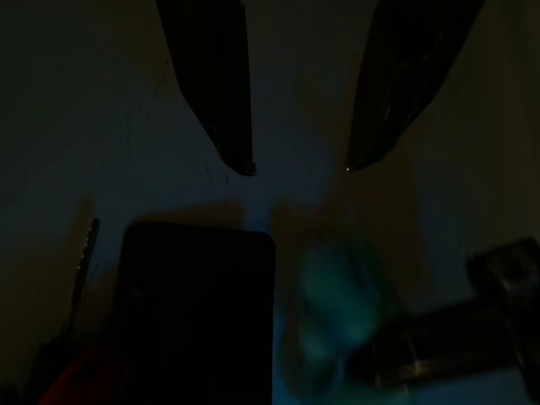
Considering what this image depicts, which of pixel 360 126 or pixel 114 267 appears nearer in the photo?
pixel 360 126

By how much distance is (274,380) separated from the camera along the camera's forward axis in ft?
0.582

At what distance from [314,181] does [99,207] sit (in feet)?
0.437

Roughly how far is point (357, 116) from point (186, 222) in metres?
0.128

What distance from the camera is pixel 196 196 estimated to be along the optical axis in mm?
201

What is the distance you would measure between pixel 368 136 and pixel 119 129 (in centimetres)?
16.1

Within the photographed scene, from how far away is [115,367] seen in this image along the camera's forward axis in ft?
0.403

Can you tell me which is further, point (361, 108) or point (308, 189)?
point (308, 189)

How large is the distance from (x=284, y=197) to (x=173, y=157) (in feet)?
0.243

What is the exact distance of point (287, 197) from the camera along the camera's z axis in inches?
8.68

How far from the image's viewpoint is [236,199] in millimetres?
209

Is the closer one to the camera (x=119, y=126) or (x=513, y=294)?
(x=513, y=294)

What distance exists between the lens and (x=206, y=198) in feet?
0.666

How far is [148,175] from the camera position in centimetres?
19.5

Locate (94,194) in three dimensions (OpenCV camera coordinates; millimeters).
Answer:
(-98, -8, 184)

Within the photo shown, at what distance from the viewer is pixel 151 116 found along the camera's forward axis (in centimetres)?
20.3

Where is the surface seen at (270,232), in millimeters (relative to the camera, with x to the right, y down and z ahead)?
(0, 15, 208)

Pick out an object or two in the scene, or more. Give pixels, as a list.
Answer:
- card holder [199, 312]
